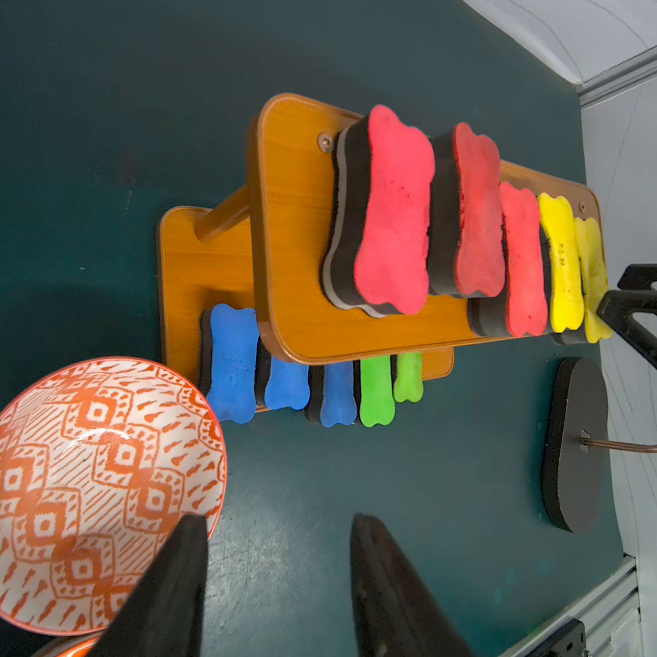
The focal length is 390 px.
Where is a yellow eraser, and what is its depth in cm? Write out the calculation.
Pixel: (567, 302)
Edge pixels: (556, 198), (568, 329)
Apparent span = sqrt((568 - 556)^2 + (329 - 198)^2) = 132 px
Real span: about 6.6 cm
Distance = focal length * real span / apparent span = 390 * 6.6 / 132 = 19.5 cm
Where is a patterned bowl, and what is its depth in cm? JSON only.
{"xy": [98, 456], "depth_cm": 22.1}
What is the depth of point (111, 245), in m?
0.244
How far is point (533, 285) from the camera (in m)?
0.188
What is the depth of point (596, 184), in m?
0.657
